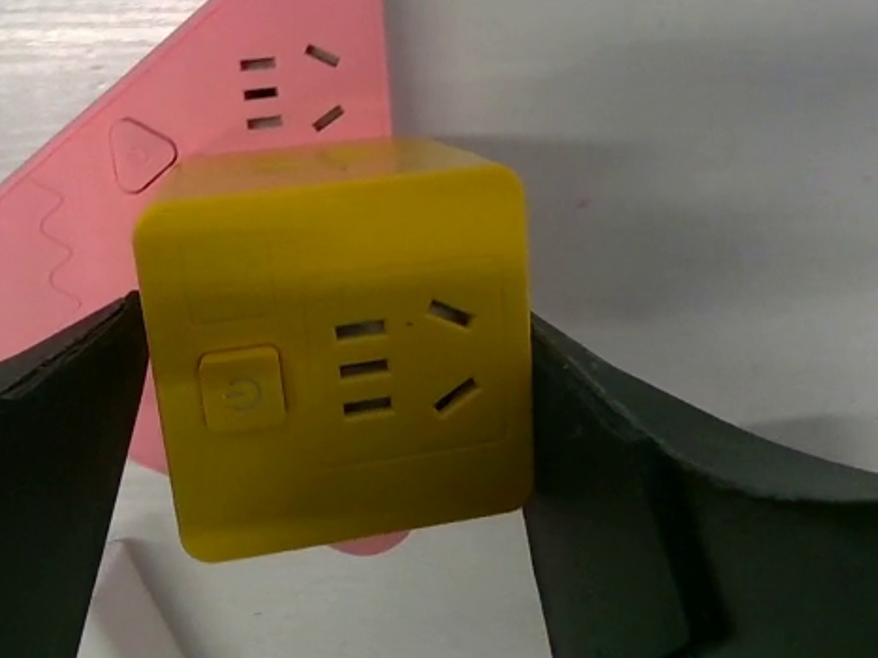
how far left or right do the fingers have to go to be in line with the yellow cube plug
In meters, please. Right 0.004 meters
